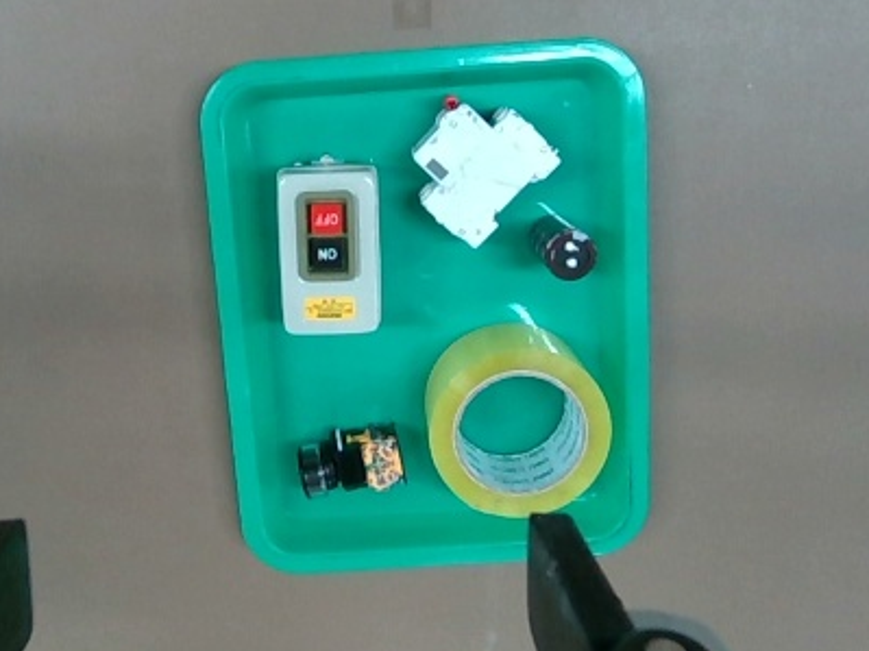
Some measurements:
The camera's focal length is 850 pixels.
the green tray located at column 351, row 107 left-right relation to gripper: right
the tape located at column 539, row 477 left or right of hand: right
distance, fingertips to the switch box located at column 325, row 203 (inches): 12.9
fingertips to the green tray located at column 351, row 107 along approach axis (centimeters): 36.7
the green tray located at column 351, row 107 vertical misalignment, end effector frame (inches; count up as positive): 3.8
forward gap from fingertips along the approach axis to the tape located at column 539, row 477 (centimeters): 35.5
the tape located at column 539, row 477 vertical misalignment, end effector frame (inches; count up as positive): -5.3
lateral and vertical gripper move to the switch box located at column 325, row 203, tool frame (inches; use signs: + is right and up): (0.2, 1.6)
